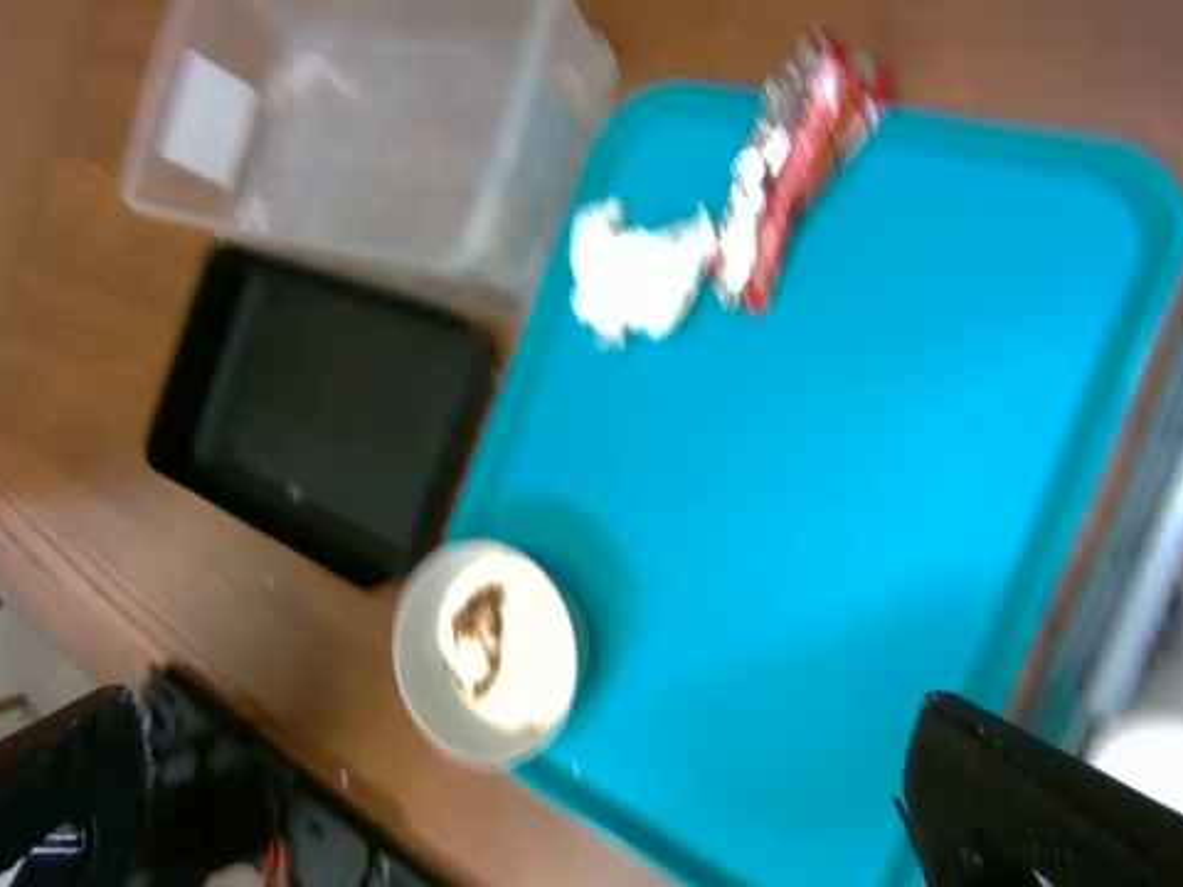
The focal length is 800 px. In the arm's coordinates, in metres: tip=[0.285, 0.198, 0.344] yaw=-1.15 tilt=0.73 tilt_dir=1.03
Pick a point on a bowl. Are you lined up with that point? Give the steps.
Bowl: at (484, 565)
Going straight down, the gripper lands at: (846, 604)
Gap right in the picture ≈ -0.202 m
Gap up in the picture ≈ 0.018 m
Picture right, in the arm's axes = (cos(yaw), sin(yaw)) = (cos(-1.15), sin(-1.15)) = (0.408, -0.913)
Picture up, in the arm's axes = (-sin(yaw), cos(yaw)) = (0.913, 0.408)
Move = gap right × picture right + gap up × picture up = -0.202 × (0.408, -0.913) + 0.018 × (0.913, 0.408) = (-0.066, 0.192) m
Goal = tip + move = (0.285, 0.198) + (-0.066, 0.192) = (0.219, 0.390) m
Distance to move = √((-0.066)² + 0.192²) = 0.203 m
Lined up (within 0.02 m)? 0.203 ≥ 0.02, so no
